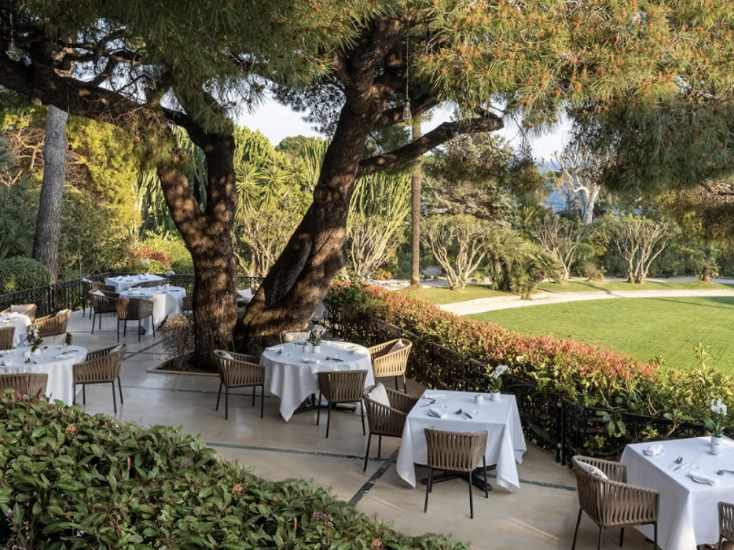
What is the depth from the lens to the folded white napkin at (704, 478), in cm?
502.3
